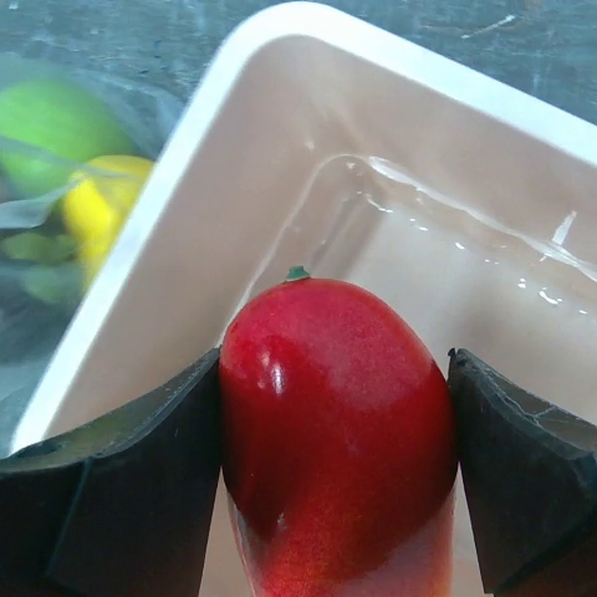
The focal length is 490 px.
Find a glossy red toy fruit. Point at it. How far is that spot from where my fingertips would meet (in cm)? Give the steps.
Where the fingertips would meet: pixel (340, 355), depth: about 14.9 cm
Glossy red toy fruit: pixel (340, 472), depth: about 10.8 cm
Ahead = object depth - fingertip depth = 10.8 - 14.9 = -4.1 cm
Right of the fingertips: about 0.0 cm
Down from the fingertips: about 2.1 cm
Distance = sqrt(ahead^2 + right^2 + down^2) = sqrt((-4.1)^2 + 0.0^2 + 2.1^2) = 4.6 cm
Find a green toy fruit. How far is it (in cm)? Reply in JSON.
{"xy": [50, 115], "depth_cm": 26.7}
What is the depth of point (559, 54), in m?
0.290
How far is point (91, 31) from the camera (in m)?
0.345
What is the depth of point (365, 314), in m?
0.124
